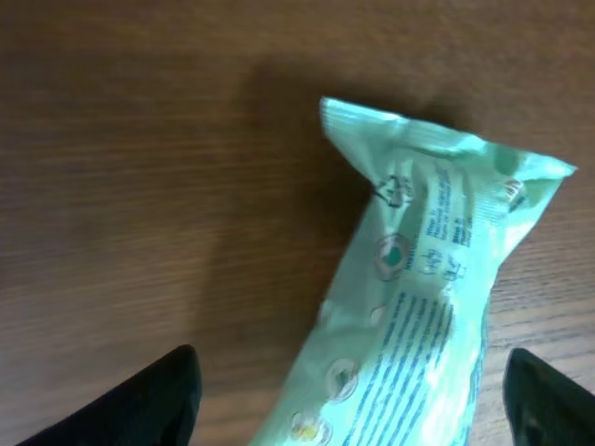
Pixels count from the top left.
sideways and vertical correction to aim the gripper at the green packet (m)? 0.008 meters to the right and 0.009 meters down
